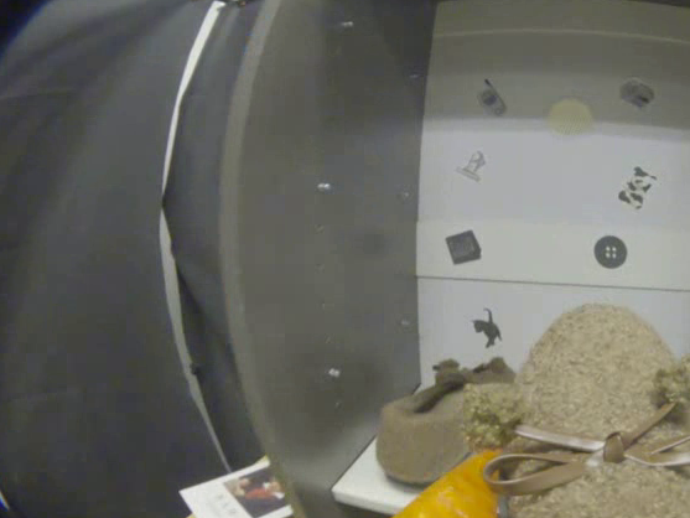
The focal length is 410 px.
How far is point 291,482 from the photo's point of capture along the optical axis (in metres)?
0.264

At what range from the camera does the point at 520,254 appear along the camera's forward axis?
1.455ft

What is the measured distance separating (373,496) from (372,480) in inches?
0.84

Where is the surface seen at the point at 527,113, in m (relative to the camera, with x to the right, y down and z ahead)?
(0.202, -0.211, 0.432)

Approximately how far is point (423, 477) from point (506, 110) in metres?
0.463

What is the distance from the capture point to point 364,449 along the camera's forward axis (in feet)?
1.193

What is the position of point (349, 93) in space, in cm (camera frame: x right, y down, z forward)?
(-0.9, -16.6, 33.8)

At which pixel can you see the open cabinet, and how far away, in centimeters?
[330, 210], 33.0 centimeters

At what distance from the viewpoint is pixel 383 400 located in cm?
41.1

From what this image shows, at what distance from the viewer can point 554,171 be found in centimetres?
42.0

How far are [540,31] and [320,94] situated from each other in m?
0.343

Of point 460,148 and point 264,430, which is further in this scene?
point 460,148

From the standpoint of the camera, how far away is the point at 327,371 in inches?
12.81

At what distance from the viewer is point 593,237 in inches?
15.76

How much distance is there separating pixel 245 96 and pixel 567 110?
14.78 inches

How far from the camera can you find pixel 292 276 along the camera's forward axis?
292mm

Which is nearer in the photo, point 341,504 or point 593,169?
point 341,504

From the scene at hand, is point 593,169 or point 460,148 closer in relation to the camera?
point 593,169

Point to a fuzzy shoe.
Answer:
(610, 420)
